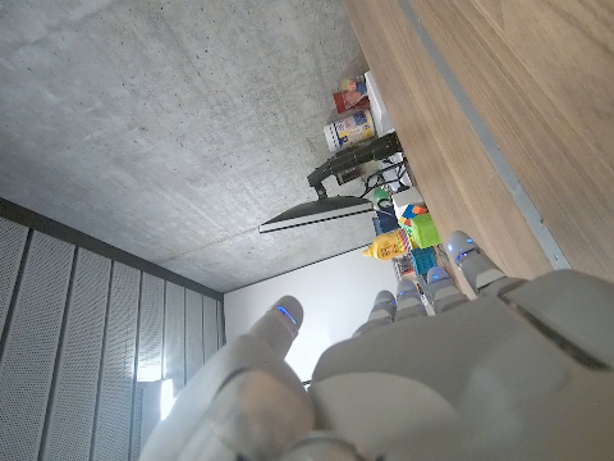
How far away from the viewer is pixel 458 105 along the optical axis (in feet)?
0.90

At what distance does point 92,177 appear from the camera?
4.283 ft

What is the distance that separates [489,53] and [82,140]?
1.37m

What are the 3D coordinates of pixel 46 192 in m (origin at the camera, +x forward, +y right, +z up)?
(1.341, -1.121, 0.146)

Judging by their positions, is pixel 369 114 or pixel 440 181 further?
pixel 369 114

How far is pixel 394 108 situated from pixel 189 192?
1.20 m

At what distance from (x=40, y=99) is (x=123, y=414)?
1322 mm

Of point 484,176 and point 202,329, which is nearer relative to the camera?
point 484,176

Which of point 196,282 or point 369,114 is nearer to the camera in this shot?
point 369,114

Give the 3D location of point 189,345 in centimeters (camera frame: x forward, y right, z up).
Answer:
(203.2, -81.2, -74.2)

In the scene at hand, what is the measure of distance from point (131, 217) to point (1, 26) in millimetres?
838

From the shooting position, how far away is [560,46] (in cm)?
14.1

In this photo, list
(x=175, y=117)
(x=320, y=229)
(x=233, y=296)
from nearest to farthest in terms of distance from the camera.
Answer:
(x=175, y=117)
(x=320, y=229)
(x=233, y=296)

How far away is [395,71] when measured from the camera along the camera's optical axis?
1.530 feet

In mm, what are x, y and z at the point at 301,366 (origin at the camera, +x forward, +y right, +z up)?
(2133, -37, -959)

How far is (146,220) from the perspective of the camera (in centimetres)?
160.1

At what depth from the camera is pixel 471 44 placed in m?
0.22

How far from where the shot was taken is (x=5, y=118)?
3.424ft

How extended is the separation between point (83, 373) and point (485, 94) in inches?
70.44

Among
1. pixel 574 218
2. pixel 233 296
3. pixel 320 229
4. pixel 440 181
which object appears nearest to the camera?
pixel 574 218

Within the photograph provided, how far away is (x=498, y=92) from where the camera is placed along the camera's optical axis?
20.4 cm

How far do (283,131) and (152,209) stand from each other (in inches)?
31.42

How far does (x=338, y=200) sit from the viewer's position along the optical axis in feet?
3.28
